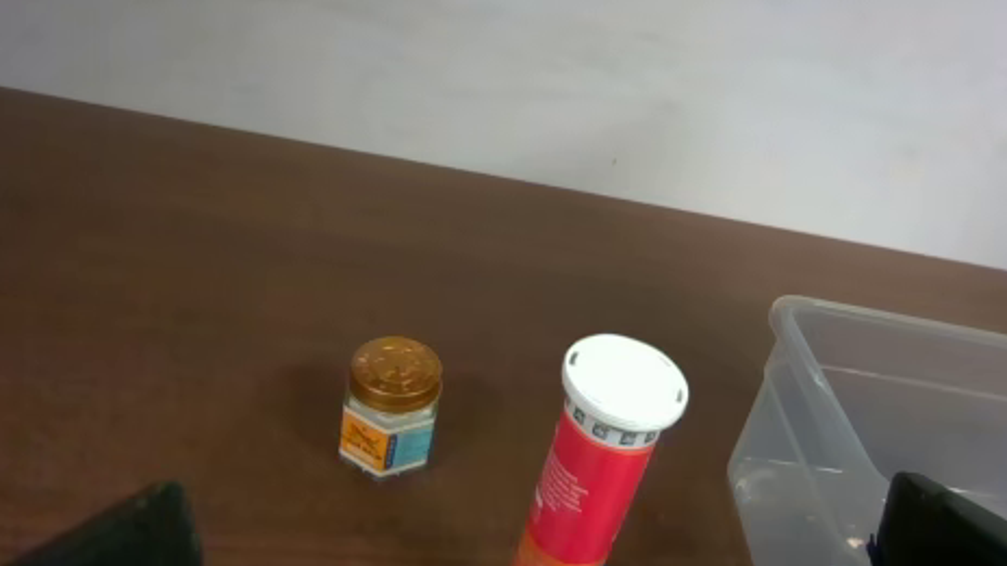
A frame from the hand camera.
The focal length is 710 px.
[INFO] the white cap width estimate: 3.2 centimeters.
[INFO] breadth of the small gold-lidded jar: 3.7 centimeters.
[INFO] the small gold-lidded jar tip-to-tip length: 6.2 centimeters.
